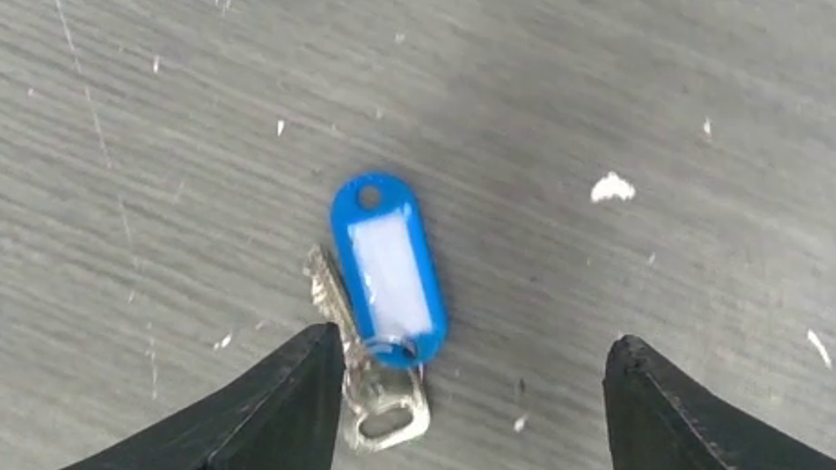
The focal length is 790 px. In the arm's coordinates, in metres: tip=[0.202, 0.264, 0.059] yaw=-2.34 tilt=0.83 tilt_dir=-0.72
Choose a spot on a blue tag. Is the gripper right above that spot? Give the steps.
Blue tag: pixel (374, 214)
Spot straight below the gripper: (484, 320)
Offset right in the picture: about -0.026 m
Offset up in the picture: about 0.027 m
Picture right, in the arm's axes = (cos(yaw), sin(yaw)) = (cos(-2.34), sin(-2.34)) = (-0.696, -0.718)
Picture up, in the arm's axes = (-sin(yaw), cos(yaw)) = (0.718, -0.696)
Move = offset right * picture right + offset up * picture up = -0.026 * (-0.696, -0.718) + 0.027 * (0.718, -0.696) = (0.037, 0.000) m
Goal = tip + move = (0.202, 0.264) + (0.037, 0.000) = (0.239, 0.264) m
Length of the move = sqrt(0.037^2 + 0.000^2) = 0.037 m
Lined up (within 0.02 m)? 0.037 >= 0.02, so no
